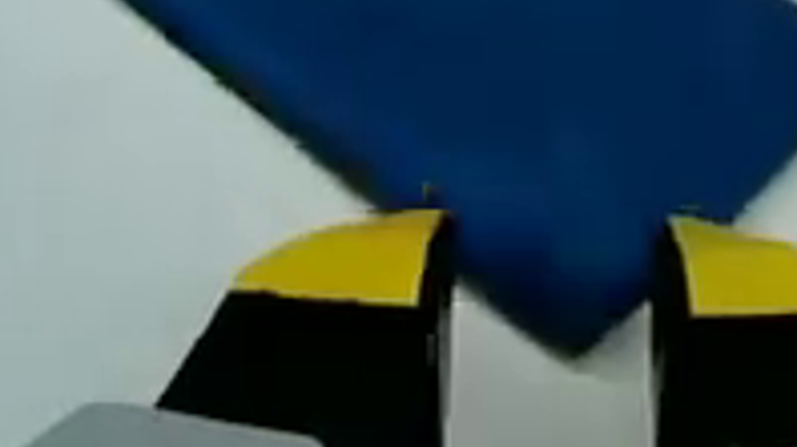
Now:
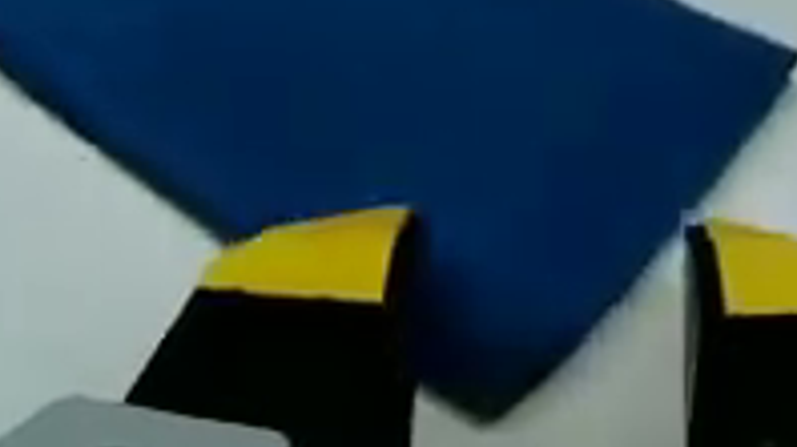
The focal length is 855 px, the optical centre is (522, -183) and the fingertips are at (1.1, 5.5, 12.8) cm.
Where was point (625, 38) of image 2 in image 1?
[708, 18]
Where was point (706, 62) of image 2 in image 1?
[786, 46]
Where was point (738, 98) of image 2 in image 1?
out of view
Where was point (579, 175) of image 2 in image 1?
[665, 139]
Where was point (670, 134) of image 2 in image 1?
[743, 114]
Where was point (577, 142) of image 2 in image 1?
[665, 108]
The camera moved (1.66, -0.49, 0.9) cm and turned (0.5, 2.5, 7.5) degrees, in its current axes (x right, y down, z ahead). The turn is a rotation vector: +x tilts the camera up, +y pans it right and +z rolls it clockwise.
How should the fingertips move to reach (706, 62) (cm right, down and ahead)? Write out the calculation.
Match in image 1: (786, 46)
Lens distortion: too large to triangulate
Depth by eye ≈ 14.5 cm
Right of the camera ≈ 3.3 cm
Down from the camera ≈ 4.4 cm
From the fingertips = (right, down, depth) - fingertips = (3.3, 4.4, 14.5) - (1.1, 5.5, 12.8) = (2.2, -1.1, 1.7) cm
Is that point where the fingertips would close? no
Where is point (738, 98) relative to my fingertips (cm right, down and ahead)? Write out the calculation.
Match in image 1: out of view, so can't triangulate
Depth by eye ≈ 13.9 cm
Right of the camera ≈ 3.7 cm
Down from the camera ≈ 4.9 cm
From the fingertips = (right, down, depth) - fingertips = (3.7, 4.9, 13.9) - (1.1, 5.5, 12.8) = (2.6, -0.6, 1.1) cm
Is that point where the fingertips would close? maybe
